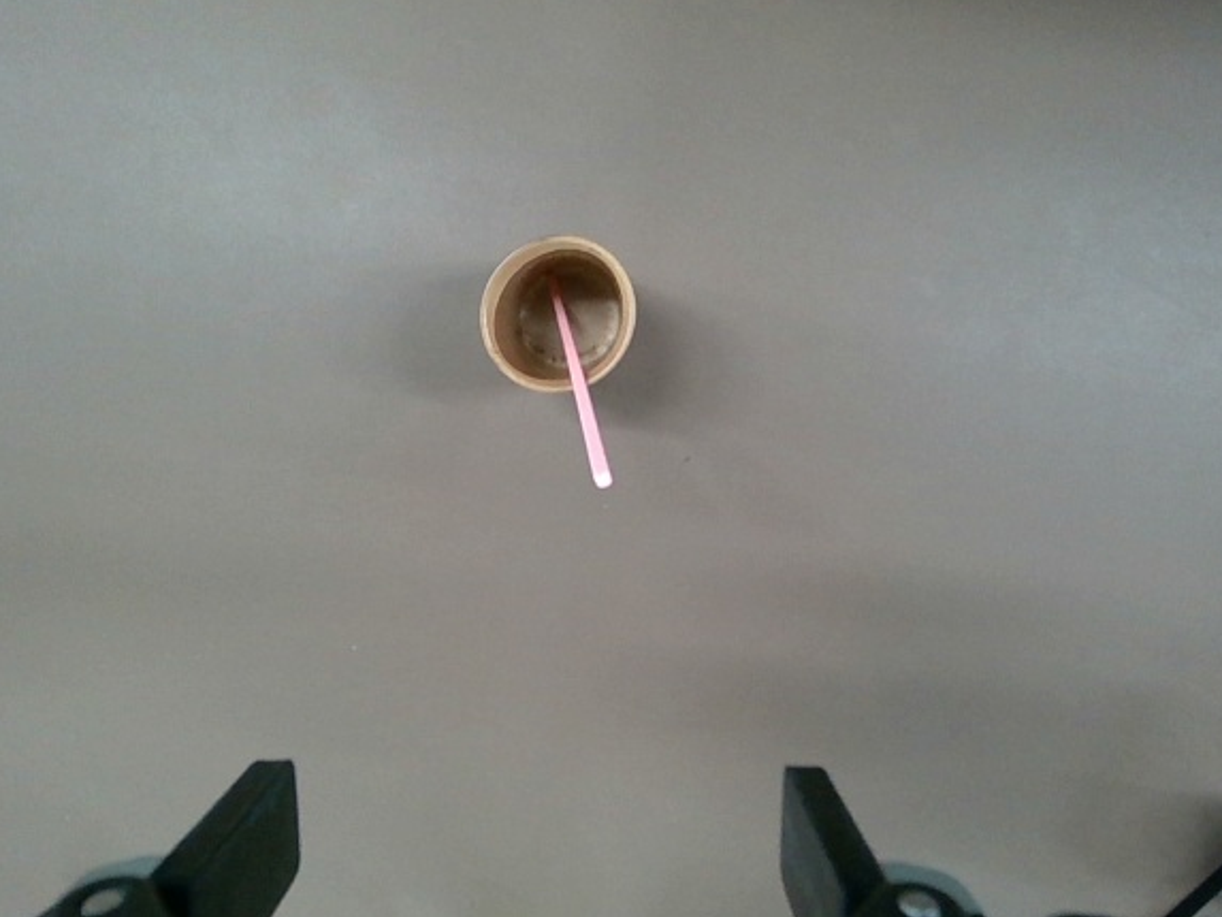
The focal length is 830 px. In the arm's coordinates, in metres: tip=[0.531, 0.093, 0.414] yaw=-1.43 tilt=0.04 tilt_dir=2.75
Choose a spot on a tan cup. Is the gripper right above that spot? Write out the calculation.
Tan cup: pixel (508, 344)
Spot straight below the gripper: (591, 483)
Error right in the image ≈ -0.045 m
Error up in the image ≈ 0.094 m
Image right, in the arm's axes = (cos(yaw), sin(yaw)) = (cos(-1.43), sin(-1.43)) = (0.140, -0.990)
Image up, in the arm's axes = (-sin(yaw), cos(yaw)) = (0.990, 0.140)
Move = error right · image right + error up · image up = -0.045 · (0.140, -0.990) + 0.094 · (0.990, 0.140) = (0.087, 0.058) m
Goal = tip + move = (0.531, 0.093) + (0.087, 0.058) = (0.618, 0.151) m
Length of the move = √(0.087² + 0.058²) = 0.105 m
Lined up (within 0.02 m)? 0.105 ≥ 0.02, so no
